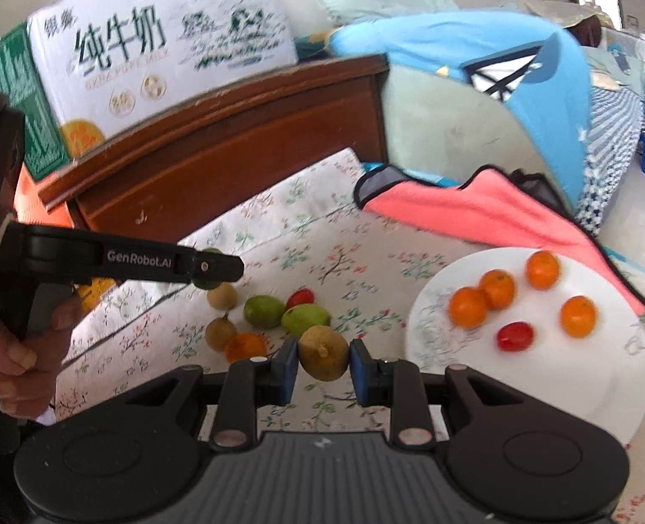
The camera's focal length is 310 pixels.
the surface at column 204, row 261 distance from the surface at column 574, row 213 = 0.415 m
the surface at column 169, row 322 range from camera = 0.295 m
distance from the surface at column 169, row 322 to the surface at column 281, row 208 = 0.191 m
